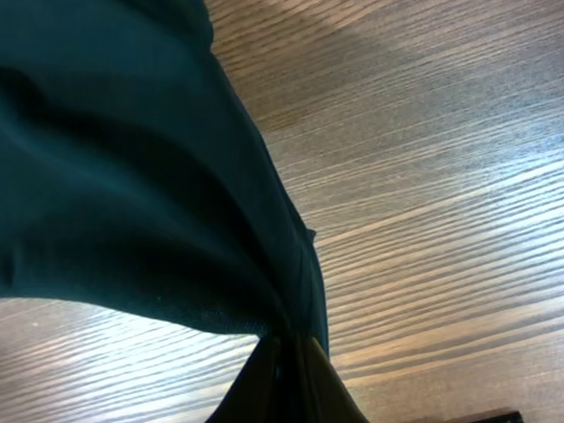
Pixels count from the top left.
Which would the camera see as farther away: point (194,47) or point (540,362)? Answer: Point (540,362).
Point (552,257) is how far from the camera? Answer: 266 mm.
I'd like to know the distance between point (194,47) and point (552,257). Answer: 267 mm.
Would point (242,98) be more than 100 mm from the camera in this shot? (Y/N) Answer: Y.
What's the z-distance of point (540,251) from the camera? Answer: 264 mm.
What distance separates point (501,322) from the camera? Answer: 293 mm.
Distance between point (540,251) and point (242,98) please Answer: 223 mm.
